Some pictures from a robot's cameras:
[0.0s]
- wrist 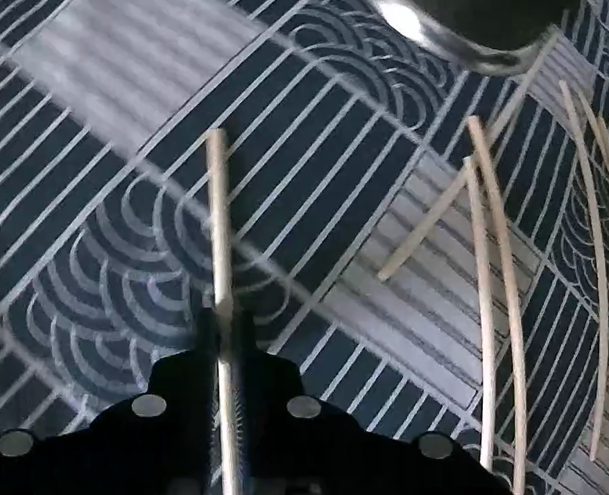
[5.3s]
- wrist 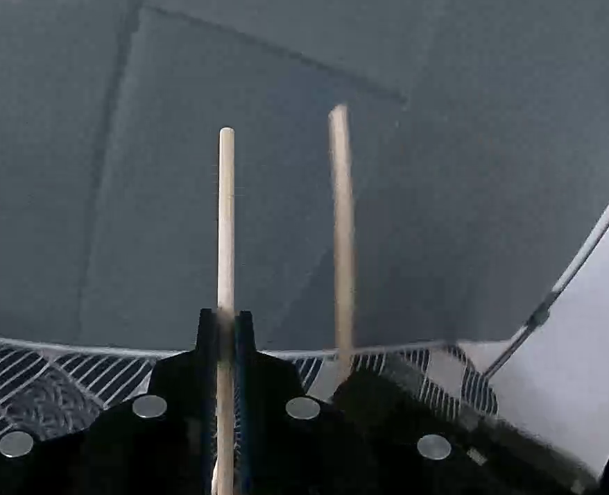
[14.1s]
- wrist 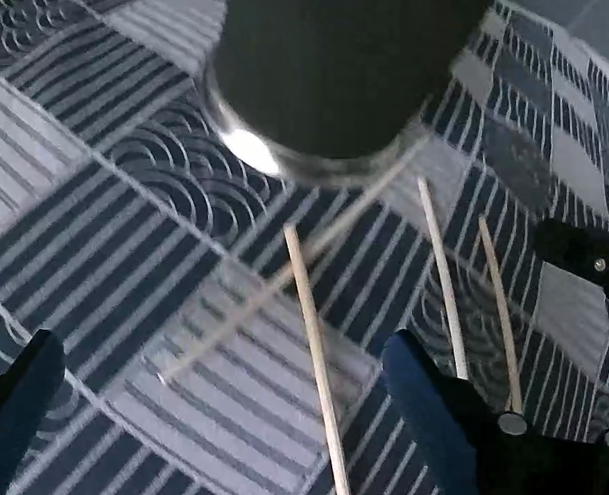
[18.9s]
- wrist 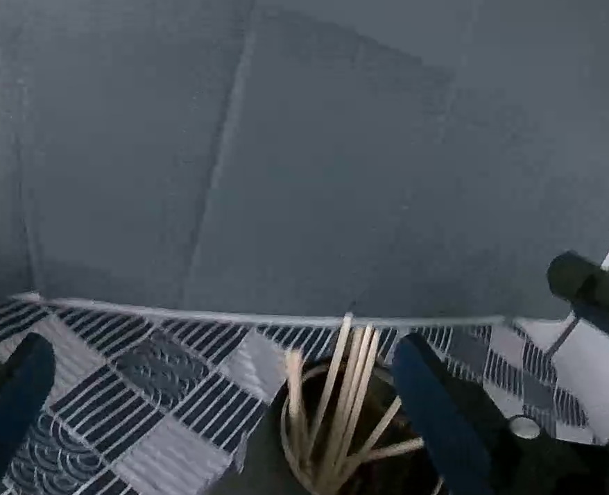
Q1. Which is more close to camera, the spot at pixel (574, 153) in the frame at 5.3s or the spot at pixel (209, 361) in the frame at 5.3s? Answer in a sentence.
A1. Comparing how far the spot at pixel (574, 153) in the frame at 5.3s and the spot at pixel (209, 361) in the frame at 5.3s are from the camera, the nearer is the spot at pixel (209, 361) in the frame at 5.3s.

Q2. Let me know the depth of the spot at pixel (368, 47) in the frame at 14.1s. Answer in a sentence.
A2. The camera is separated from the spot at pixel (368, 47) in the frame at 14.1s by 5.6 in.

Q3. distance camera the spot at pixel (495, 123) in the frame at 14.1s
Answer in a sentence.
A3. Relative to the camera, the spot at pixel (495, 123) in the frame at 14.1s sits at a depth of 11.5 in.

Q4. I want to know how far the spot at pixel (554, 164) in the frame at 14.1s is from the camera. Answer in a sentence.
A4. The spot at pixel (554, 164) in the frame at 14.1s has a depth from the camera of 12.0 in.

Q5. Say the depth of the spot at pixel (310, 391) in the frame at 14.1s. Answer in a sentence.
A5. From where the picture was taken, the spot at pixel (310, 391) in the frame at 14.1s is about 6.2 in away.

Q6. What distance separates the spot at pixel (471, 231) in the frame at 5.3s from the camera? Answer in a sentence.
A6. The depth of the spot at pixel (471, 231) in the frame at 5.3s is 18.6 in.

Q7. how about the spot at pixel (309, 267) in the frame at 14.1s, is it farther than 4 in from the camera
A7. Yes

